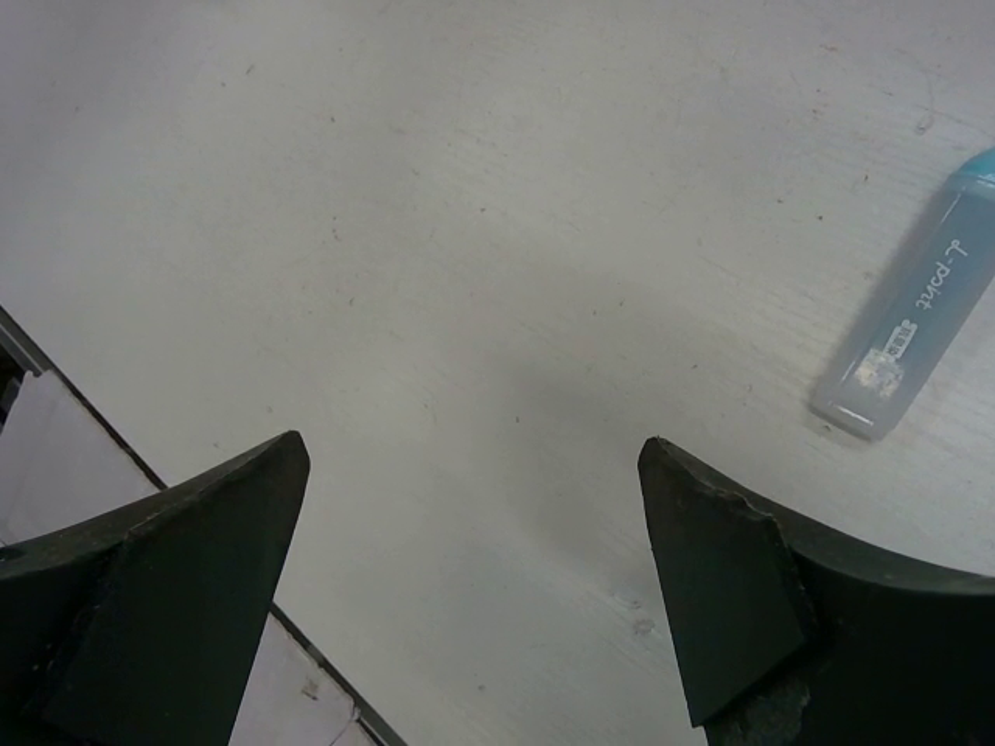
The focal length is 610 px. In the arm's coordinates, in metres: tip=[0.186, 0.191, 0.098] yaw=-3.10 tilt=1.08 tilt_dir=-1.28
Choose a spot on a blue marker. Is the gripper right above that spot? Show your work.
Blue marker: at (896, 345)
Spot straight below the gripper: (574, 456)
Error right in the image: about 0.102 m
Error up in the image: about 0.032 m
Image right, in the arm's axes = (cos(yaw), sin(yaw)) = (cos(-3.10), sin(-3.10)) = (-0.999, -0.042)
Image up, in the arm's axes = (-sin(yaw), cos(yaw)) = (0.042, -0.999)
Move = error right * image right + error up * image up = 0.102 * (-0.999, -0.042) + 0.032 * (0.042, -0.999) = (-0.101, -0.036) m
Goal = tip + move = (0.186, 0.191) + (-0.101, -0.036) = (0.085, 0.155) m
Distance to move = sqrt((-0.101)^2 + (-0.036)^2) = 0.107 m
Lined up (within 0.02 m)? 0.107 >= 0.02, so no
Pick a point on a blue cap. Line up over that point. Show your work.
Blue cap: at (972, 170)
Spot straight below the gripper: (574, 456)
Error right in the image: about 0.123 m
Error up in the image: about 0.081 m
Image right, in the arm's axes = (cos(yaw), sin(yaw)) = (cos(-3.10), sin(-3.10)) = (-0.999, -0.042)
Image up, in the arm's axes = (-sin(yaw), cos(yaw)) = (0.042, -0.999)
Move = error right * image right + error up * image up = 0.123 * (-0.999, -0.042) + 0.081 * (0.042, -0.999) = (-0.119, -0.086) m
Goal = tip + move = (0.186, 0.191) + (-0.119, -0.086) = (0.067, 0.105) m
Distance to move = sqrt((-0.119)^2 + (-0.086)^2) = 0.147 m
Lined up before the move (within 0.02 m)? 0.147 >= 0.02, so no
